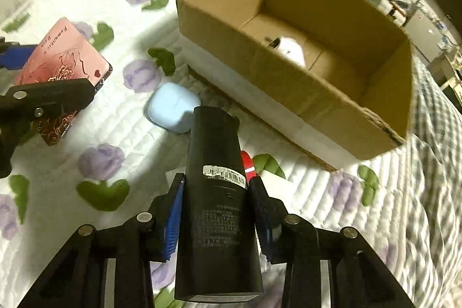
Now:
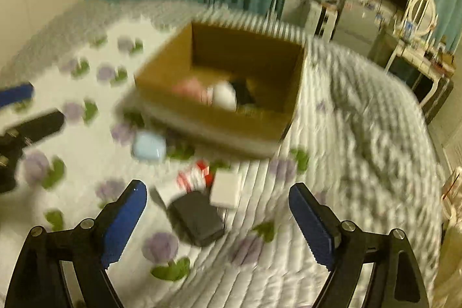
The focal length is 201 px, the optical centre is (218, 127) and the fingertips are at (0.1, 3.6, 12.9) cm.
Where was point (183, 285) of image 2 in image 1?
out of view
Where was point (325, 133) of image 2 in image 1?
[400, 160]
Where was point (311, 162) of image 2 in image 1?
[378, 196]
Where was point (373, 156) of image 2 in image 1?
[438, 211]
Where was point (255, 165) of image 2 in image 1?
[312, 175]
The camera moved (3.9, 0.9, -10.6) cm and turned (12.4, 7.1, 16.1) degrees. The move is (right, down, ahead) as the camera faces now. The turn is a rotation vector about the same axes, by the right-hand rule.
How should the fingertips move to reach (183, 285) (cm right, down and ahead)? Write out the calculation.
Same point in image 1: out of view, so can't triangulate
Estimated depth ~ 17.2 cm
Right of the camera ~ -3.9 cm
Down from the camera ~ 17.8 cm
From the fingertips = (right, down, depth) - fingertips = (-3.9, 17.8, 17.2) - (0.1, 3.6, 12.9) = (-4.0, 14.2, 4.3) cm
If I closed now, would that point be between the fingertips? no
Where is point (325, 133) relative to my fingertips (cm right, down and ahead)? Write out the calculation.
Same point in image 1: (400, 160)
Lens distortion: too large to triangulate
Estimated depth ~ 30.8 cm
Right of the camera ~ 18.2 cm
Down from the camera ~ 1.0 cm
From the fingertips = (right, down, depth) - fingertips = (18.2, 1.0, 30.8) - (0.1, 3.6, 12.9) = (18.1, -2.6, 17.9) cm
If I closed now, would that point be between the fingertips? no
